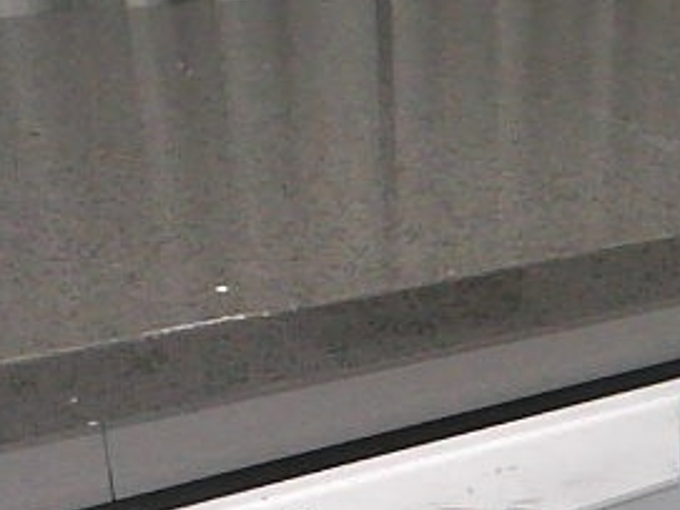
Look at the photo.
Prompt: Which is the more distant of the surface at (6,352) and the surface at (563,144)?
Response: the surface at (563,144)

Prompt: For this image, determine the depth of the surface at (116,199). Use cm. Round it. Spell it out.
Response: seventy-one centimetres

Prompt: the depth at the surface at (324,297) (cm)? Round it. Spell it out.
Response: fifty-eight centimetres

